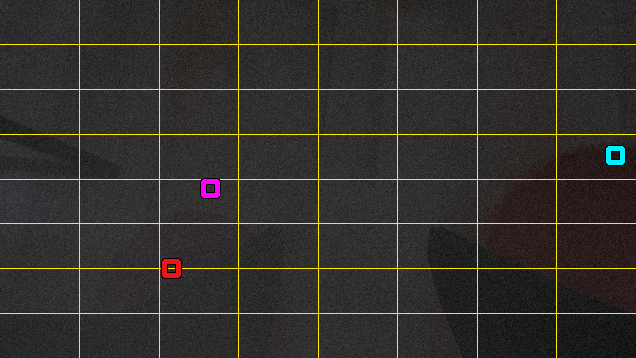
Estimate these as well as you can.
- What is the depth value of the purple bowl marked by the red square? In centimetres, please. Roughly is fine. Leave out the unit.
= 25
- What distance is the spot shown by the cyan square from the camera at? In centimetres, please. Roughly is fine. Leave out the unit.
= 18
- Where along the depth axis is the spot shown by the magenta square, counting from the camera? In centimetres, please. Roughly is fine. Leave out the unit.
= 27
